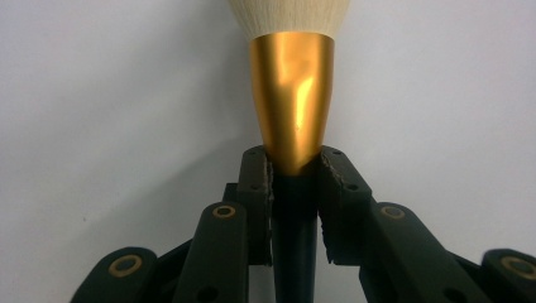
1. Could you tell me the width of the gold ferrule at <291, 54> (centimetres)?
Around 2.2 cm across.
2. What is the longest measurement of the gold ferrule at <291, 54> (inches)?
About 1.6 in, I think.
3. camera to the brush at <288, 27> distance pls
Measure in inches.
It's about 2.9 in away.
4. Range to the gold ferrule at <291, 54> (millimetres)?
The depth is 75 mm.
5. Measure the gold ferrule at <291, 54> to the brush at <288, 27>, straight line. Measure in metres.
About 0.007 m, straight-line.
